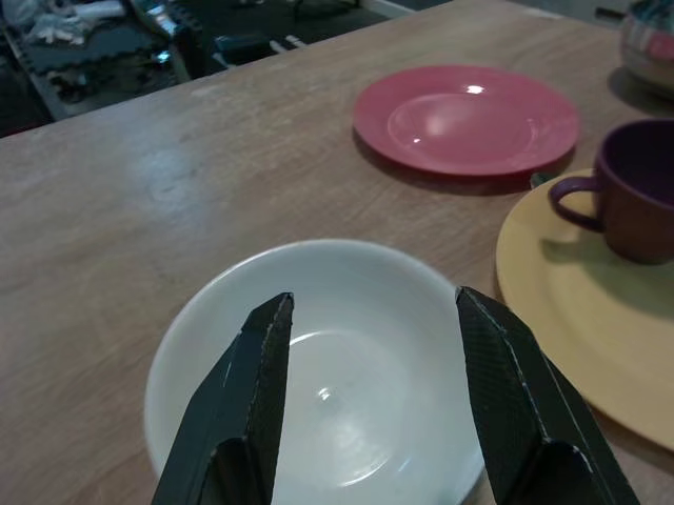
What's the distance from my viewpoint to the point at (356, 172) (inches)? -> The point at (356, 172) sits about 14.6 inches away.
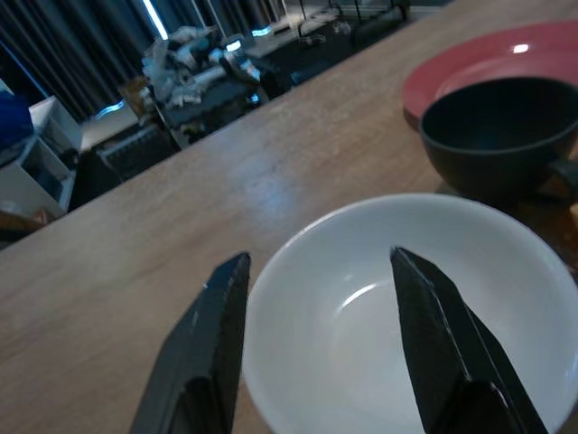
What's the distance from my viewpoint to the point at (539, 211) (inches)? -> The point at (539, 211) sits about 9.6 inches away.
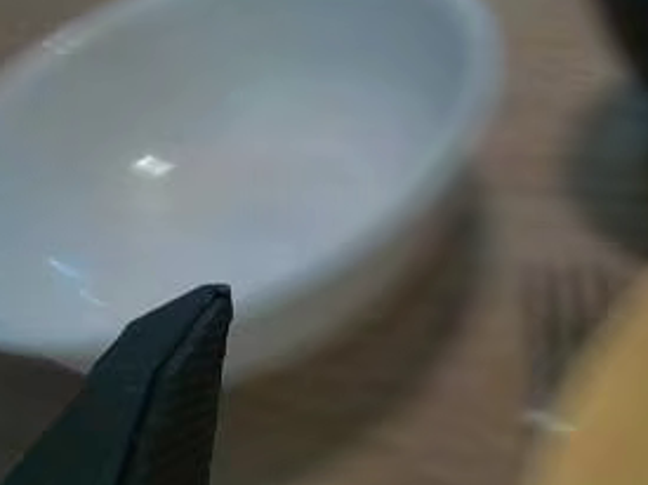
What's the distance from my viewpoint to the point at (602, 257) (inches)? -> The point at (602, 257) sits about 9.0 inches away.
